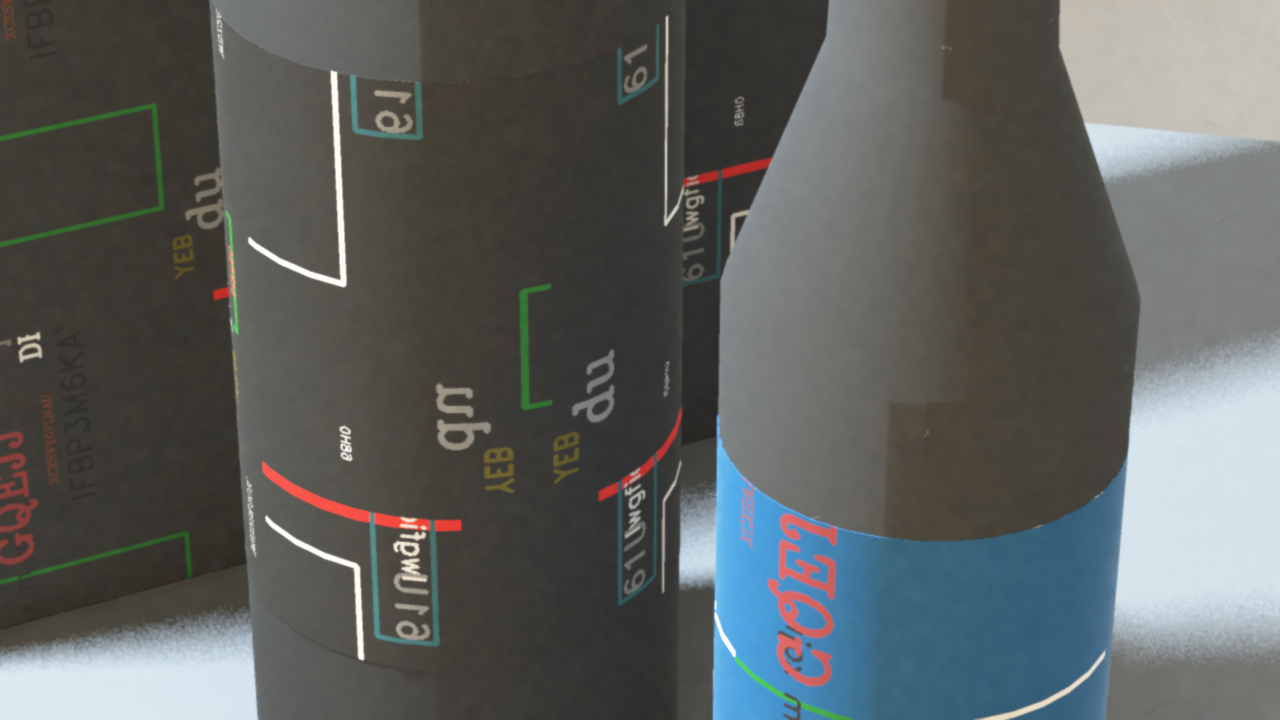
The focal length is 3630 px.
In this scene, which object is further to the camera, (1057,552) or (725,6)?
(725,6)

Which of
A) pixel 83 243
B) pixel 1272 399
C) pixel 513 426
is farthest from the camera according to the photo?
pixel 1272 399

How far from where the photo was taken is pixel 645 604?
0.620 m

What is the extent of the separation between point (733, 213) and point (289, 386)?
0.151 m

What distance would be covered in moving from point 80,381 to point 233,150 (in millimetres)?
102

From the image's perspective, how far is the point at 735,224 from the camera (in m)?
0.717

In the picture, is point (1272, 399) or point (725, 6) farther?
point (1272, 399)

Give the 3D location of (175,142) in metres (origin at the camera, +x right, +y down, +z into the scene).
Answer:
(-0.083, -0.039, 0.650)

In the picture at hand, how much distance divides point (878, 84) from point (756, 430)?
55 mm

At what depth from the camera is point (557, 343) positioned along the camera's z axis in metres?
0.578

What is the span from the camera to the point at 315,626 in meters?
0.611

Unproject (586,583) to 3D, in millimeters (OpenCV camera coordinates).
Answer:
(-9, 37, 605)

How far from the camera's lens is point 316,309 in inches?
22.69

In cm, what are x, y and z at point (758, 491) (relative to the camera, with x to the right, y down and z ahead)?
(1.7, 1.9, 51.7)

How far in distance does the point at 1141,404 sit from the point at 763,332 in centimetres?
26.4

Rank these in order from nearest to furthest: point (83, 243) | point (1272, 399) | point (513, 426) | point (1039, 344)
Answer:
point (1039, 344)
point (513, 426)
point (83, 243)
point (1272, 399)

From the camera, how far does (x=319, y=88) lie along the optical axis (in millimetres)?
554

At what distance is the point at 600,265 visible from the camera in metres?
0.576

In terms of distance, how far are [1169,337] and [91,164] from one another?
0.821 ft

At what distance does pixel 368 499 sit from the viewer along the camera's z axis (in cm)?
59.1

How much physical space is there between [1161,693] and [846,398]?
0.192 metres

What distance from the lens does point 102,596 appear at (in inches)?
27.18

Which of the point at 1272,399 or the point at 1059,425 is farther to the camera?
the point at 1272,399
